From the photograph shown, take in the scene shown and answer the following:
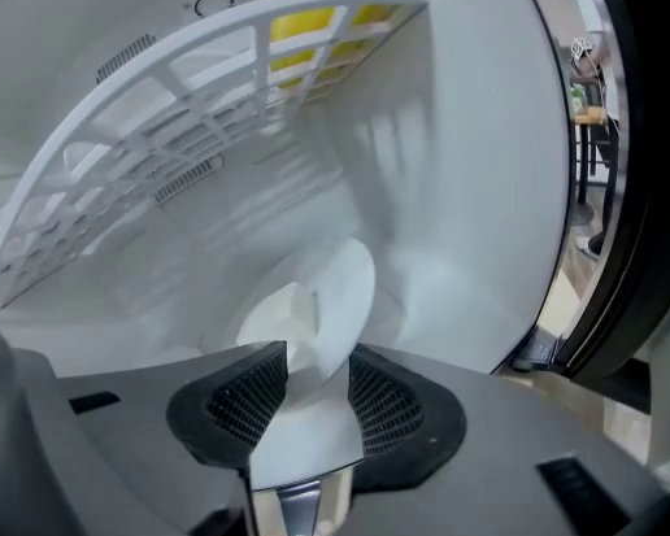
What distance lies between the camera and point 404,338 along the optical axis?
121mm

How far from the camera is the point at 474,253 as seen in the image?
4.33 inches

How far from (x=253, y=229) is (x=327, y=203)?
0.302 feet

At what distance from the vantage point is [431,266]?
151 mm

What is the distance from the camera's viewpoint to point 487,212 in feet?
0.285

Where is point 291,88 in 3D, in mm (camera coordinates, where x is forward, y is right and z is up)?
(96, -26, 117)

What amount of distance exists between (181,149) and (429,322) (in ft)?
0.643

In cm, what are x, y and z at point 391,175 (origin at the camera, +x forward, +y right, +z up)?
(13.9, 4.4, 6.9)

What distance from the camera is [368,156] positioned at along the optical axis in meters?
0.148

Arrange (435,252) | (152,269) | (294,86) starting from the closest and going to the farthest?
(294,86)
(435,252)
(152,269)

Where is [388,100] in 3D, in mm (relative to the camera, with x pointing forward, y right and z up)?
(93, 35, 99)

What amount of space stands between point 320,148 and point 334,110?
5.1cm

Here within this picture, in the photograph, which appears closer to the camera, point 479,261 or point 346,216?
point 479,261

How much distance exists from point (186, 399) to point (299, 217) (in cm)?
20.1

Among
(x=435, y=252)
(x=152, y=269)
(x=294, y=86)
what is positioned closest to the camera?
(x=294, y=86)

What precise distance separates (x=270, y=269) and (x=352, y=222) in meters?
0.116

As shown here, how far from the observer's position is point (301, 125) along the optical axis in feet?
0.578

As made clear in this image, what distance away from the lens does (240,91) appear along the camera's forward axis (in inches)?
2.68

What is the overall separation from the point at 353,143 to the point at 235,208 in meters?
0.141

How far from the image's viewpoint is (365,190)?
7.29 inches

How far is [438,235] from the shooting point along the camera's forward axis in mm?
132

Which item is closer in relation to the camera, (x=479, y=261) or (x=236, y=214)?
(x=479, y=261)
